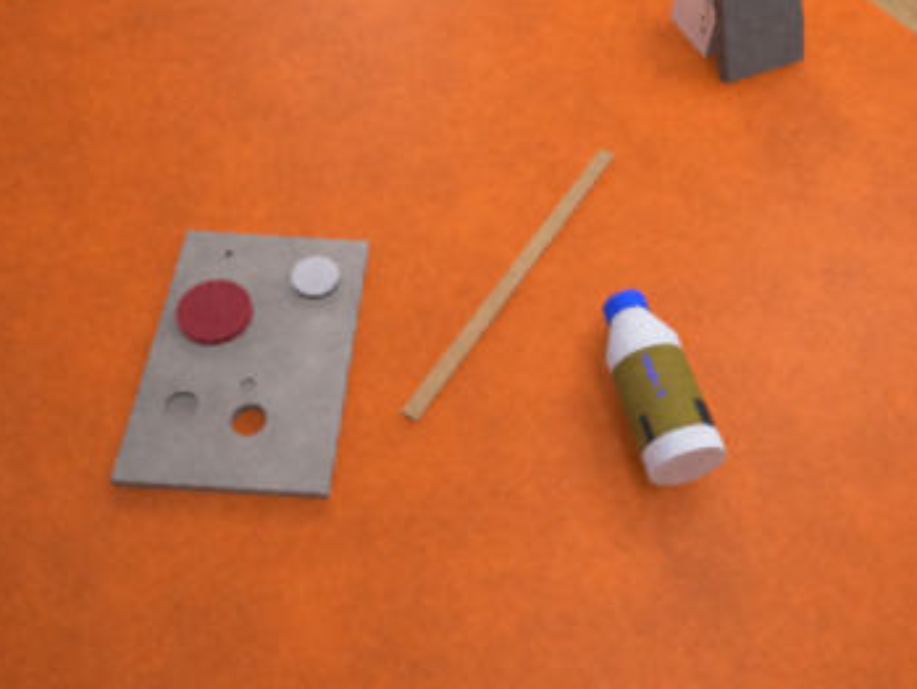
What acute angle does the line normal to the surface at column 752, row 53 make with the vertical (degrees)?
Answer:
61 deg.
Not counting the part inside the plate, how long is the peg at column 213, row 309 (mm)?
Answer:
7mm.
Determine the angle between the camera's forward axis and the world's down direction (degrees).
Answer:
32 deg.
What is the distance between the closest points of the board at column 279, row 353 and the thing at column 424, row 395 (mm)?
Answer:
38mm.
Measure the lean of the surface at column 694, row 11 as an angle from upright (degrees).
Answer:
0 deg.
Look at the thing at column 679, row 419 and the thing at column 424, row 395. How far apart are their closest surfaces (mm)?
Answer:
68mm.
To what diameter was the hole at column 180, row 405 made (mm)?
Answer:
22mm.
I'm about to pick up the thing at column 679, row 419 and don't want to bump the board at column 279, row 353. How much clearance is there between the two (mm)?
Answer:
171mm.
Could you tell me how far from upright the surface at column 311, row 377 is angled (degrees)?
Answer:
90 deg.
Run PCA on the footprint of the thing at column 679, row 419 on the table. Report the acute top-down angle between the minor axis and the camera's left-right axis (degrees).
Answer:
13 deg.
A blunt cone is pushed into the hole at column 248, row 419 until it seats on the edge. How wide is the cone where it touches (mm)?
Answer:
24mm.
